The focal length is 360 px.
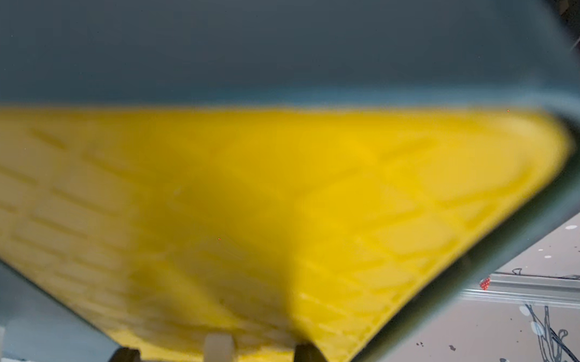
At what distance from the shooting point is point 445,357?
73.4 centimetres

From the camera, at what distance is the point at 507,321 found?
0.775m

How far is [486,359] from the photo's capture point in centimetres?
73.9

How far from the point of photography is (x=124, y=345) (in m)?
0.102

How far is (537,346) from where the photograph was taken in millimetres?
758

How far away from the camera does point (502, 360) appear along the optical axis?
742mm

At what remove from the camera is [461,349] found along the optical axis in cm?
74.4
